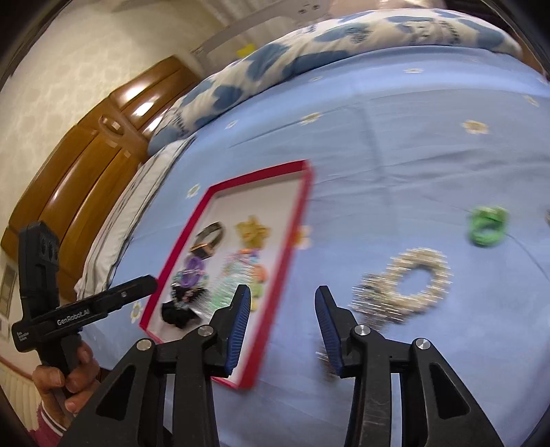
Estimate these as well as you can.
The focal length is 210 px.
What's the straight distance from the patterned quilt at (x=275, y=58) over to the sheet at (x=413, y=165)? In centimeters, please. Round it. 76 centimeters.
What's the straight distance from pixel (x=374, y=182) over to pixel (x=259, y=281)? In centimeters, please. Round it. 18 centimeters.
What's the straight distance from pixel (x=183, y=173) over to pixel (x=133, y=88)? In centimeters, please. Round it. 103 centimeters.
